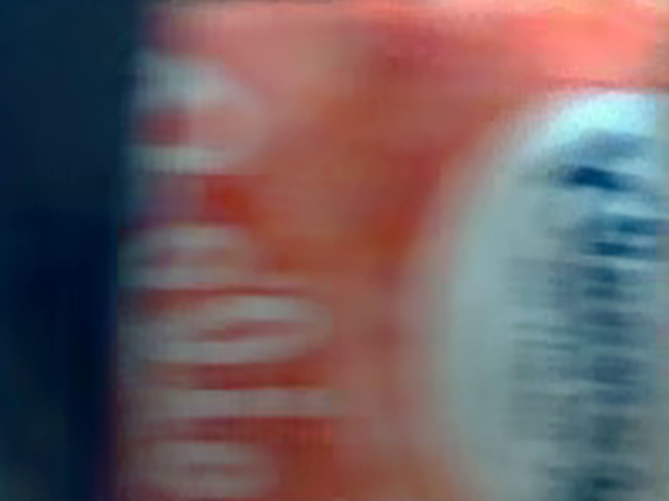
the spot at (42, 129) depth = 7.4cm.
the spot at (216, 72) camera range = 7.6cm.
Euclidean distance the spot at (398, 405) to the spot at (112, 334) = 2.1cm.
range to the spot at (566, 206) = 8.1cm.
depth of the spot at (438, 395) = 7.8cm.
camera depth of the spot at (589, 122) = 8.2cm.
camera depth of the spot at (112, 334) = 7.4cm.
